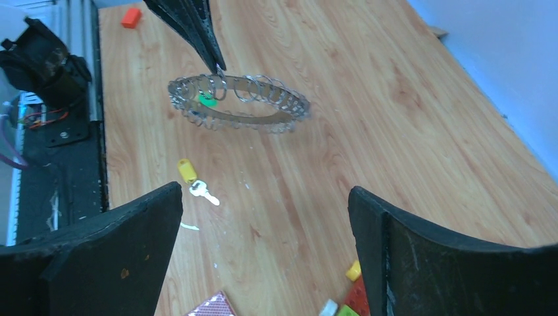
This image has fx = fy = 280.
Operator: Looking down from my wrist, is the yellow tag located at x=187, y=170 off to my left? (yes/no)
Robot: Yes.
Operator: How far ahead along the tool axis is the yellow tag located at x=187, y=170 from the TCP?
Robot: Close to 19.3 cm.
